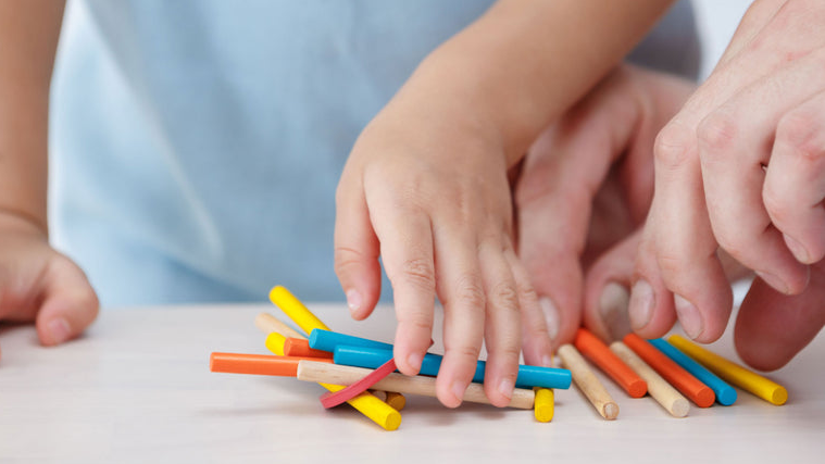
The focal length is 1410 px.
Judging from the image, the natural wood stick near <402, 383> is about 8 centimetres long.
The depth of the natural wood stick near <402, 383> is 47 centimetres.
